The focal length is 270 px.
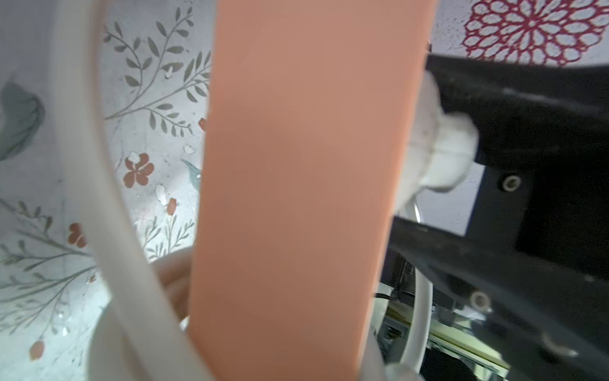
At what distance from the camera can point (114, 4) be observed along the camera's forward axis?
92 millimetres

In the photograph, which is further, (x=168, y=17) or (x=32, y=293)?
(x=168, y=17)

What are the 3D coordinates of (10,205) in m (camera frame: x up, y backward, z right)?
(-0.005, -0.076, -0.100)

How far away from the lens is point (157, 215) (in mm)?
125

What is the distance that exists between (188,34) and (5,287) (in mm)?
122

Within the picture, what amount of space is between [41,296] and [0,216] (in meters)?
0.03

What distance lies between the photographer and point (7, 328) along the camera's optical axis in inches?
3.18

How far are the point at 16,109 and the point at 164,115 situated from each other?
5.4cm

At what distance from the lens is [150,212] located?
121mm

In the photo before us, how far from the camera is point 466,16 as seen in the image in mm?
518

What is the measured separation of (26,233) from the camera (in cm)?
8.1

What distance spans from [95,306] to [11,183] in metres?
0.06

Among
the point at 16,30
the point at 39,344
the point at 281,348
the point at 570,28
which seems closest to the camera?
the point at 281,348

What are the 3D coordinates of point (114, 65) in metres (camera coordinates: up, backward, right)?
(0.047, -0.096, -0.075)

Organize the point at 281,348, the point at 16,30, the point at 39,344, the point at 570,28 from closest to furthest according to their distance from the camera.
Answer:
the point at 281,348 → the point at 16,30 → the point at 39,344 → the point at 570,28

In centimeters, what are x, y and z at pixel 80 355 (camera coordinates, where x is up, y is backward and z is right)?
(-7.0, -10.5, -10.0)

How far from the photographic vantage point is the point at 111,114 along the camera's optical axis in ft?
0.32

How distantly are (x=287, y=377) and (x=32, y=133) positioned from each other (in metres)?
0.11

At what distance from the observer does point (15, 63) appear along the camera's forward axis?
0.07 m

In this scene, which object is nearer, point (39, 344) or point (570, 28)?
point (39, 344)

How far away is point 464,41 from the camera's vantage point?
0.53 meters

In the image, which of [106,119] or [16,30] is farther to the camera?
[106,119]
